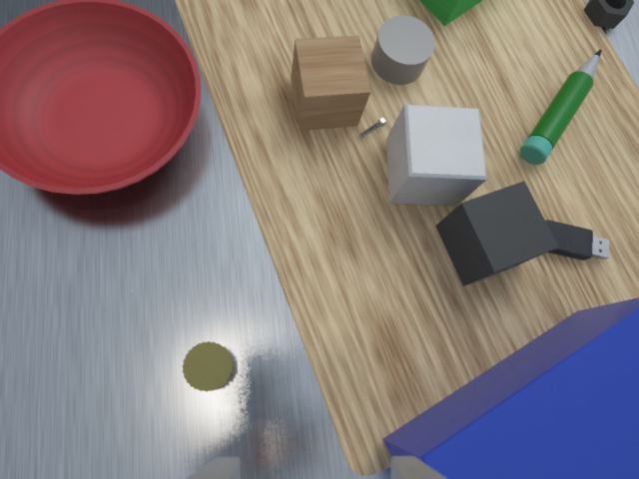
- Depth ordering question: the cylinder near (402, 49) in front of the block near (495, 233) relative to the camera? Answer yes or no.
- No.
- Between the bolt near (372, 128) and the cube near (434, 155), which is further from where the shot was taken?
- The bolt.
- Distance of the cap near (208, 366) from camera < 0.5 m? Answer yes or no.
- Yes.
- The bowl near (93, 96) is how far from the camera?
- Around 0.284 m.
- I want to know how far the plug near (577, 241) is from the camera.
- Around 0.289 m.
